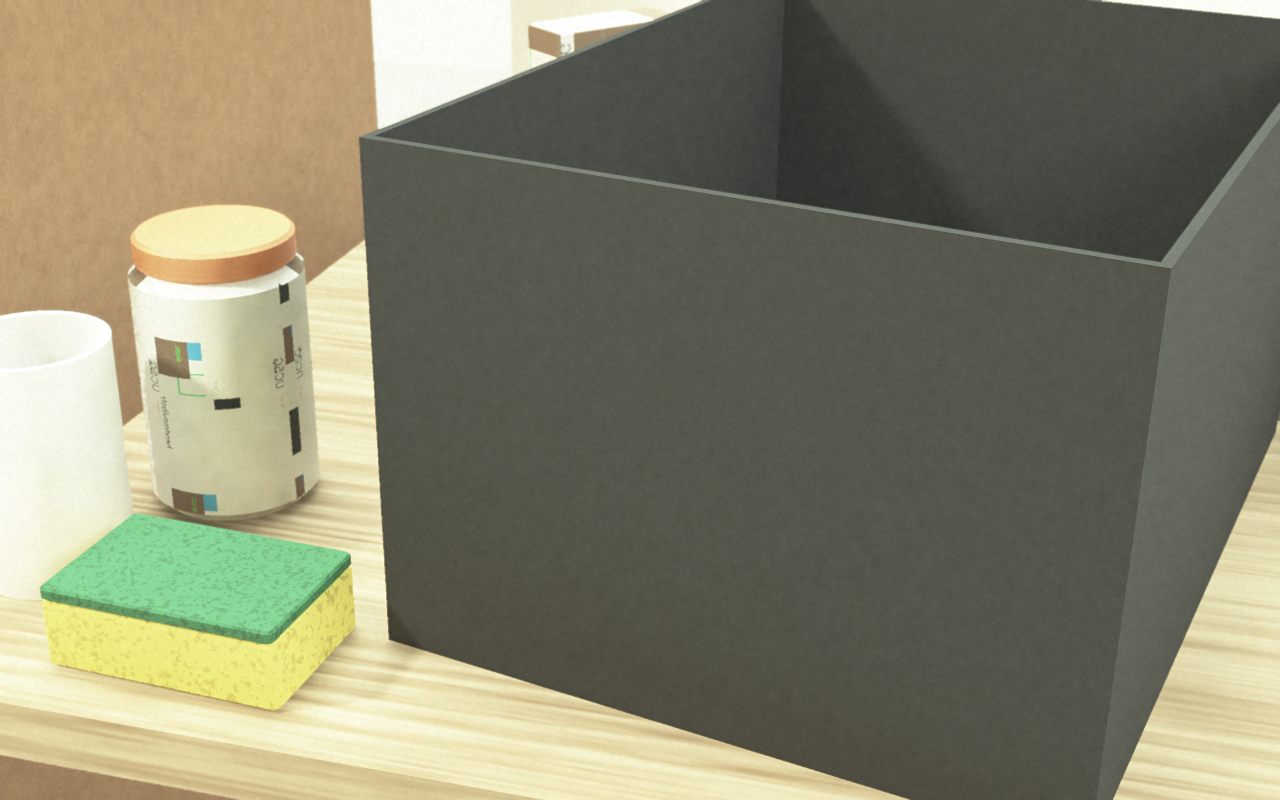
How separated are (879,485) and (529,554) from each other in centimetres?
15.6

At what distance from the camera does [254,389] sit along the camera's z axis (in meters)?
0.81

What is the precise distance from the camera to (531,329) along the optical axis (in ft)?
2.12

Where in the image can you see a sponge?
(200, 610)

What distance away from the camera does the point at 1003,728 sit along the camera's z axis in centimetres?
61.3

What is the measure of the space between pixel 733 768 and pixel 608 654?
0.07 m

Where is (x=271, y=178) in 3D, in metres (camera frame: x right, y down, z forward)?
(-0.296, -0.178, 1.395)

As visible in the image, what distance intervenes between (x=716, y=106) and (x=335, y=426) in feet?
0.87

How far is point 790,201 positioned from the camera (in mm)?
1021

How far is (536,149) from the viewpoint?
76.3 cm

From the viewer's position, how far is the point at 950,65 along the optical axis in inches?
37.25

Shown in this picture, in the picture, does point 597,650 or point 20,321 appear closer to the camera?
point 597,650

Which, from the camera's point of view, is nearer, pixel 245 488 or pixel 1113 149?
pixel 245 488

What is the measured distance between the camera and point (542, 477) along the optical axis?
0.67 metres

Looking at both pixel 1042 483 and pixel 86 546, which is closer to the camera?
pixel 1042 483

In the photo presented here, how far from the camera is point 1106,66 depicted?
0.91 meters

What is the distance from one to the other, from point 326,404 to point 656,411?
1.230 ft

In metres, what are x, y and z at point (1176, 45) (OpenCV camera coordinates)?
(0.274, -0.181, 0.887)
